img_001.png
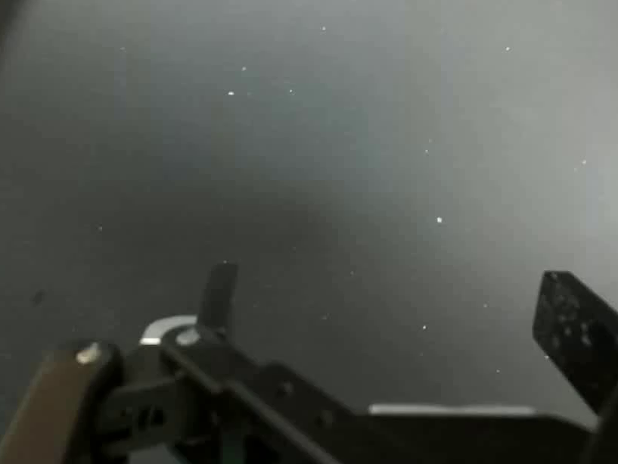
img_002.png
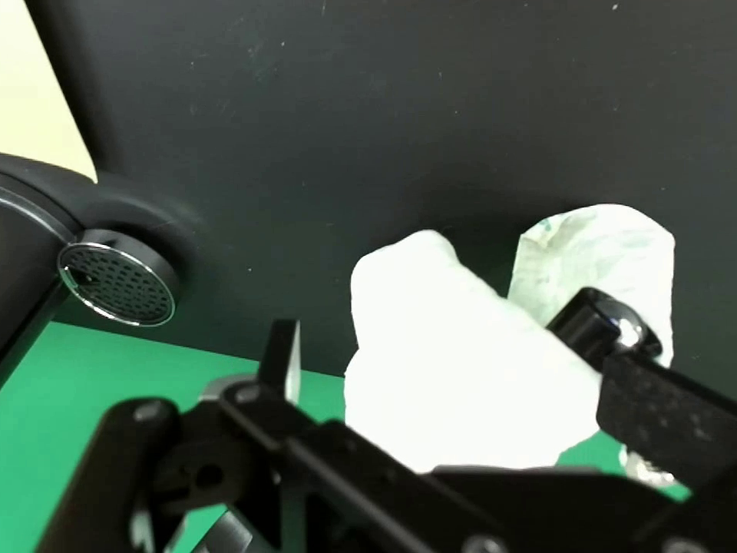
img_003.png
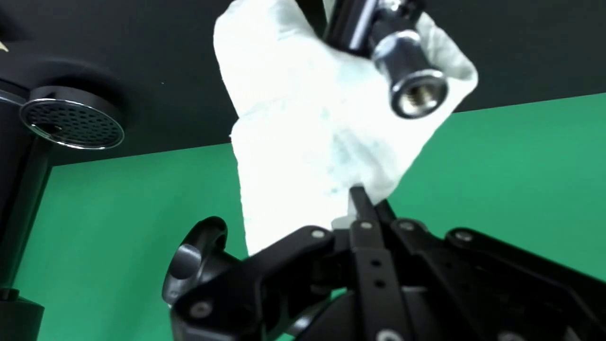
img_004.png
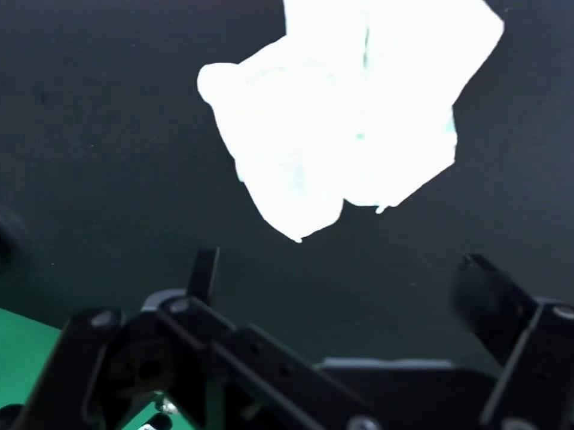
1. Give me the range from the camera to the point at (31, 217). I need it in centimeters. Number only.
44.0
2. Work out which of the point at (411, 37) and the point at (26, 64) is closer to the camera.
point at (411, 37)
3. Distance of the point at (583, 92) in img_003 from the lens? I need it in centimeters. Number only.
42.1
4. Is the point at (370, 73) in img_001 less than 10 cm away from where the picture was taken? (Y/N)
N.
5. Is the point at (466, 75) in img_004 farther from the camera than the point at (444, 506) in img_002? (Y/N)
Y.
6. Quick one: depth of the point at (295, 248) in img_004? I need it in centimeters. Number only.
41.0
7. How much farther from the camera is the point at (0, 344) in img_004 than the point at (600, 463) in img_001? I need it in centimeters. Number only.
58.0
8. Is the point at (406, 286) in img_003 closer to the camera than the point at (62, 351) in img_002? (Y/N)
Y.
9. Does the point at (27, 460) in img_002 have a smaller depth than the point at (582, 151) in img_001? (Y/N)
N.
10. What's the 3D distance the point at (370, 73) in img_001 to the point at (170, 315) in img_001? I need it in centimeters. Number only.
16.2
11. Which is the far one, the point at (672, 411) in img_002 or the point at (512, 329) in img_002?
point at (512, 329) in img_002
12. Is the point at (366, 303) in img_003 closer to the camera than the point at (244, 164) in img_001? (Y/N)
Y.
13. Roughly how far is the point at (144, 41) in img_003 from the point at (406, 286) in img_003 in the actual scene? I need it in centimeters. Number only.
30.2
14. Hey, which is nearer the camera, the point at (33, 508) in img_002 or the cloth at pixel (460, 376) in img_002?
cloth at pixel (460, 376) in img_002
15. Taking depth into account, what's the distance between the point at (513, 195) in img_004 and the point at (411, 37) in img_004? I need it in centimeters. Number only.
14.9
